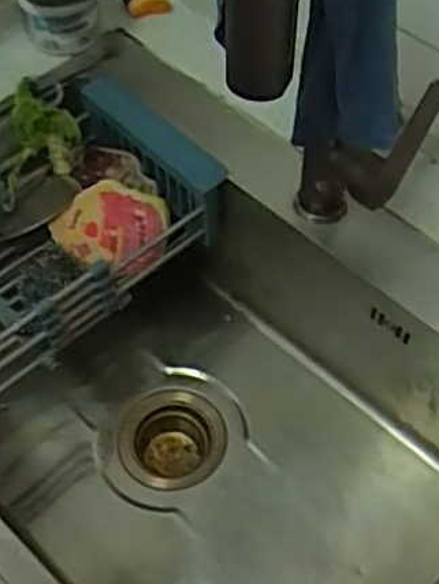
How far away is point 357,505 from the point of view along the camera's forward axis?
0.774m

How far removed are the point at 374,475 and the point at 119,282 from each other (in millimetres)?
325

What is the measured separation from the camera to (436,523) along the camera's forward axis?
76.0 cm

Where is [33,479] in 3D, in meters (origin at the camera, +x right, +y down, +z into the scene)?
(-0.210, 0.213, 0.878)

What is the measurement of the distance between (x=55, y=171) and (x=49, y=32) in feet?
0.464

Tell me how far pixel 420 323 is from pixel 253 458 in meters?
0.240

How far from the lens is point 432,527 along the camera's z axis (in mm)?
759

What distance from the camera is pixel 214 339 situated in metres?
0.945

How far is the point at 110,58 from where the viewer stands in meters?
0.855

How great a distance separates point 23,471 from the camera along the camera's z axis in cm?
87.5

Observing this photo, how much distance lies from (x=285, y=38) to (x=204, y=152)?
41.0 centimetres

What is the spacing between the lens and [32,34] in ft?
2.709

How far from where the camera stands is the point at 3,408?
0.857 m

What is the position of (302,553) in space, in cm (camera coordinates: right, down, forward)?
(7.9, 24.5, 71.0)

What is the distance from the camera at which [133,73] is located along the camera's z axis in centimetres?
84.7

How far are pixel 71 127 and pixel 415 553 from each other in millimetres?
545

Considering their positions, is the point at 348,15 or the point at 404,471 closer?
the point at 348,15

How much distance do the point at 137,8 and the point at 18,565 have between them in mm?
616

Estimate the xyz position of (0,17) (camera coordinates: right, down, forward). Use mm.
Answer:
(-230, -290, 840)

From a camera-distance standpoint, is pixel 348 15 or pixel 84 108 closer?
pixel 348 15
